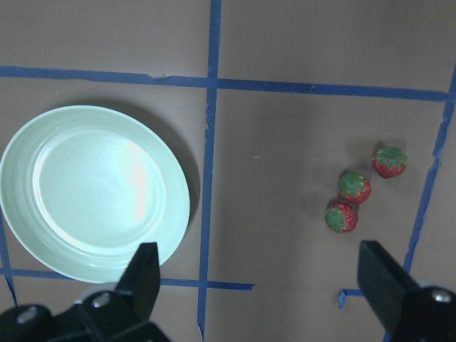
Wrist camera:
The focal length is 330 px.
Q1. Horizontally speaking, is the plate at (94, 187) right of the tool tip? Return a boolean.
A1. false

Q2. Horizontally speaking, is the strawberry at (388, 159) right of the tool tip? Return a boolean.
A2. true

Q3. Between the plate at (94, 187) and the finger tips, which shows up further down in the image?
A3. the finger tips

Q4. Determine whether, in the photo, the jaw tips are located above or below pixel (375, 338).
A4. above

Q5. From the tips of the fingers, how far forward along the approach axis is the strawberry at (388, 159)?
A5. 174mm

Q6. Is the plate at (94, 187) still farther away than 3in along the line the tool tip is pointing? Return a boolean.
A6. true

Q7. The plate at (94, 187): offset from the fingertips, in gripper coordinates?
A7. left: 166mm; down: 21mm; forward: 195mm

